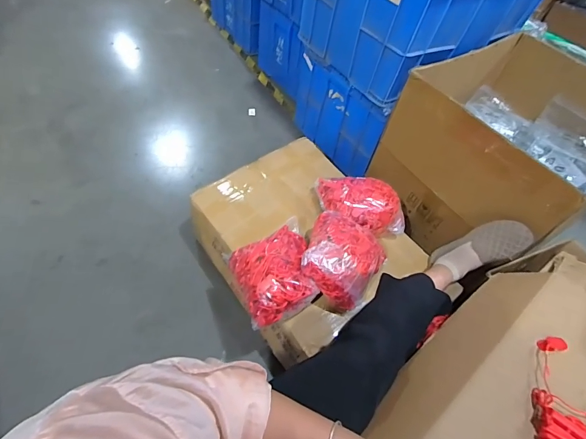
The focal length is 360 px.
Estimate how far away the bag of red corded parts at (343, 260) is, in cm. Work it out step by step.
Endpoints: (373, 234), (329, 304)
Real span ≈ 19.5 cm
Apparent span = √((373 - 329)² + (304 - 234)²) = 83 px
Distance from the camera = focal length × real span / apparent span = 360 × 19.5 / 83 = 84.6 cm
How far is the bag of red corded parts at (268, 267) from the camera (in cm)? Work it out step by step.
Endpoints: (260, 239), (295, 314)
Real span ≈ 19.5 cm
Apparent span = √((295 - 260)² + (314 - 239)²) = 83 px
Distance from the camera = focal length × real span / apparent span = 360 × 19.5 / 83 = 84.6 cm
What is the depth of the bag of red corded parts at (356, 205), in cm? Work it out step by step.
Endpoints: (317, 181), (404, 222)
Real span ≈ 26.4 cm
Apparent span = √((404 - 317)² + (222 - 181)²) = 96 px
Distance from the camera = focal length × real span / apparent span = 360 × 26.4 / 96 = 99.0 cm
